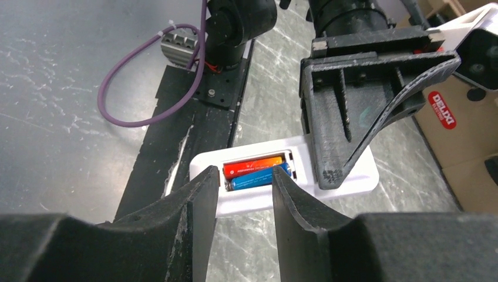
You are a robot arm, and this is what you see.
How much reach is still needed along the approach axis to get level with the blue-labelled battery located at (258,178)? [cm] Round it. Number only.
1
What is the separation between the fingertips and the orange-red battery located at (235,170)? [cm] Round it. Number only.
3
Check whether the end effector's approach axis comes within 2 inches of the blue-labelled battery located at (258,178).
yes
